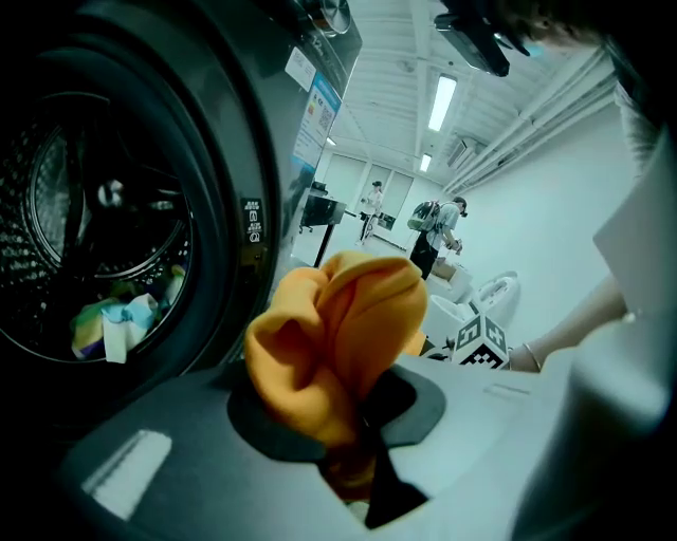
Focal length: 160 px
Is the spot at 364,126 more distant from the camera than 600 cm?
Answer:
no
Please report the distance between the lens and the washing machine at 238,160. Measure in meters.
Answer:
0.109 m
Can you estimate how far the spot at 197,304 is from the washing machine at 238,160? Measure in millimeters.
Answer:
172 mm
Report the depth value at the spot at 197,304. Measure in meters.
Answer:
0.159 m
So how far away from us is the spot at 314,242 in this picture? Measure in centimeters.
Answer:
279.4 cm
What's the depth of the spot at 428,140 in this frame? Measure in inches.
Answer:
97.2 in
